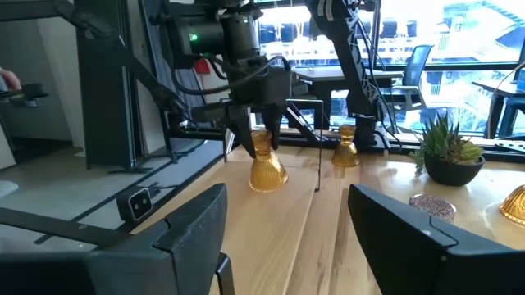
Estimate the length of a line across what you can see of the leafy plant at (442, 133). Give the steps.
Real span ≈ 9.4 cm
Edges: (439, 115), (447, 161)
Apparent span = √((447 - 439)² + (161 - 115)²) = 47 px
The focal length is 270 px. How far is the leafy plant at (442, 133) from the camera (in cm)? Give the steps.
Depth = focal length · real span / apparent span = 270 · 9.4 / 47 = 54.0 cm
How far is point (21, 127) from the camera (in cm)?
358.1
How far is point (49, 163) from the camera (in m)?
3.106
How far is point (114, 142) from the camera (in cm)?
284.3
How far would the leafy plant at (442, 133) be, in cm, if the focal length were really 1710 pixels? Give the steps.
Depth = focal length · real span / apparent span = 1710 · 9.4 / 47 = 342.0 cm
